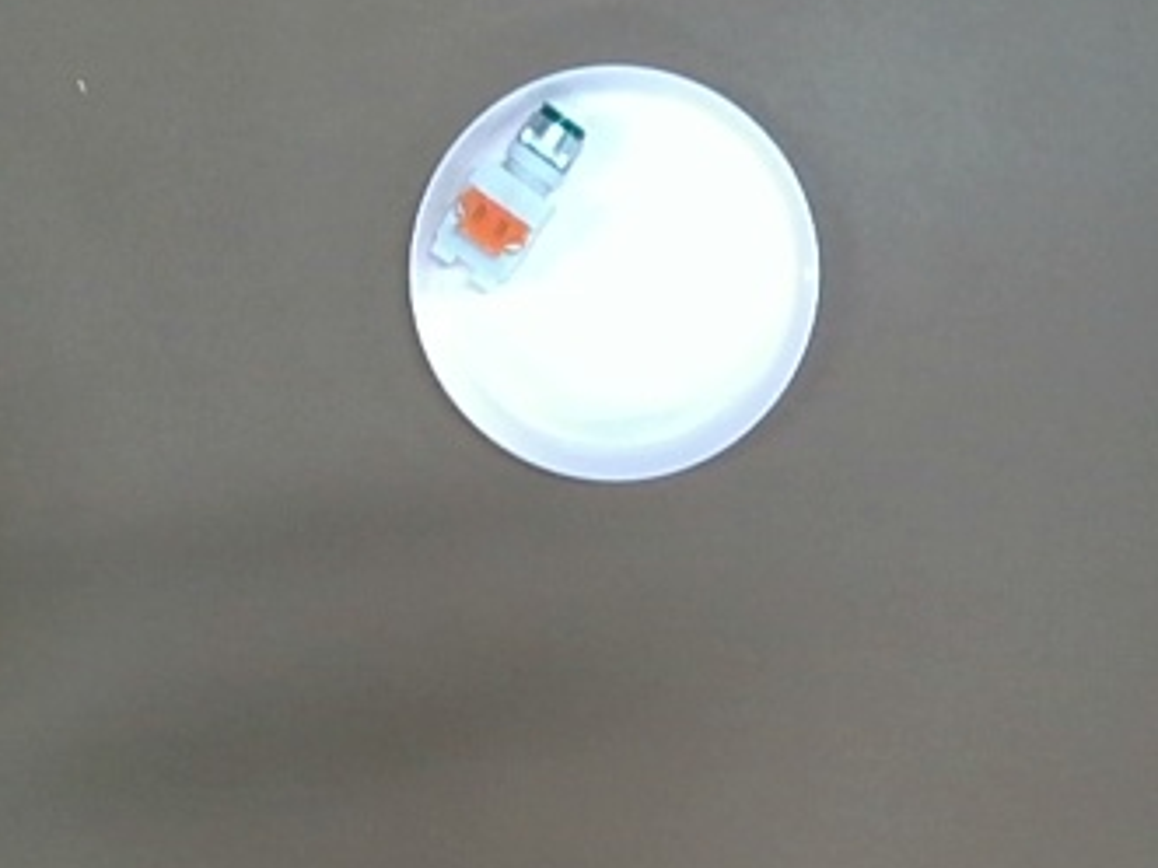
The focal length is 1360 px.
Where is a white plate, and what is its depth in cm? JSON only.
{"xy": [645, 337], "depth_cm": 62.6}
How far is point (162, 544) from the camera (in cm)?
64.7
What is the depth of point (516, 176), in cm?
59.3
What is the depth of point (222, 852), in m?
0.674
